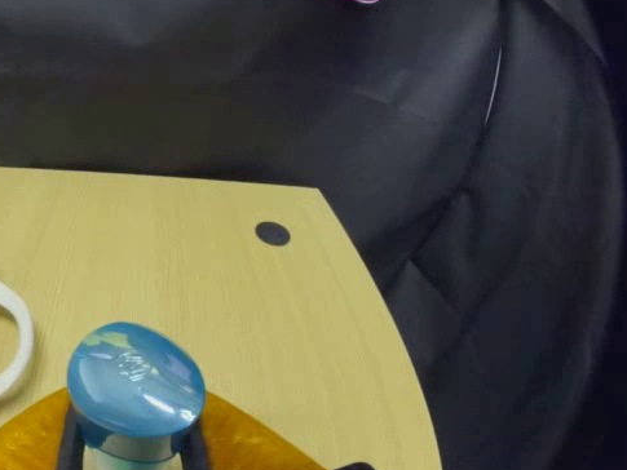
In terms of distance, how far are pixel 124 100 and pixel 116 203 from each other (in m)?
0.183

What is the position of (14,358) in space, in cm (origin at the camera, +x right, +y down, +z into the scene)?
(-27.4, 14.9, 30.2)

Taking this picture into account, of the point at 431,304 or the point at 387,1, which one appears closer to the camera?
the point at 387,1

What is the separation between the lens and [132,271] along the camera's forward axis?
0.464 meters

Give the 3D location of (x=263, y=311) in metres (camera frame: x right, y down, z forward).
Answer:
(-0.058, 0.107, 0.495)

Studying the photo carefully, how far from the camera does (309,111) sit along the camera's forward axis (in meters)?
0.663

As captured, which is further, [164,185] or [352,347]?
[164,185]

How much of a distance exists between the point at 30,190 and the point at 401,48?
0.691m

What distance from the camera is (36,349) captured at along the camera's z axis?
326mm

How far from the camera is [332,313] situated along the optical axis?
53.7 cm

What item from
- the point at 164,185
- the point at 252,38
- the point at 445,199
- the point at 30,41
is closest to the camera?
the point at 30,41

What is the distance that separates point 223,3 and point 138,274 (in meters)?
0.437

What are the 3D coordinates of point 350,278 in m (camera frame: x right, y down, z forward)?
(0.059, 0.072, 0.612)

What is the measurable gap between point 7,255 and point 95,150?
25.6cm

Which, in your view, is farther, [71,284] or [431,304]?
[431,304]

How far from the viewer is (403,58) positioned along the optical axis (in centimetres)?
67.0

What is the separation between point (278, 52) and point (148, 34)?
0.200 meters

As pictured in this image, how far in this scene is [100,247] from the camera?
1.559 ft

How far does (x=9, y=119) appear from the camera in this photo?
46.6 centimetres

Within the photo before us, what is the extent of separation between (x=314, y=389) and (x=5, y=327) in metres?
0.344

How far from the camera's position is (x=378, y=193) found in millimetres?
868

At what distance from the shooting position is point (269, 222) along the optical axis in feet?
2.142

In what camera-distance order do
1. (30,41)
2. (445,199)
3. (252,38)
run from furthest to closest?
(445,199) → (252,38) → (30,41)
